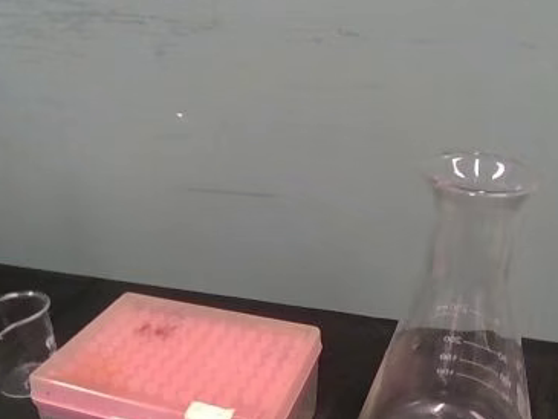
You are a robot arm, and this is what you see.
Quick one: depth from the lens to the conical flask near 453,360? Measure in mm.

241

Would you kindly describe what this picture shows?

A pink lidded box sits on a black surface between a small clear beaker and a clear conical flask, with a plain grey wall behind them.

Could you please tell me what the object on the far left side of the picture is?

A small clear beaker

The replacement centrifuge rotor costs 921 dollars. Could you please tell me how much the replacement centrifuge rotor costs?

921 dollars

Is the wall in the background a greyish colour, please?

Yes, it is.

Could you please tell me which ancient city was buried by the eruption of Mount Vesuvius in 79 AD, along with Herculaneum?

Pompeii

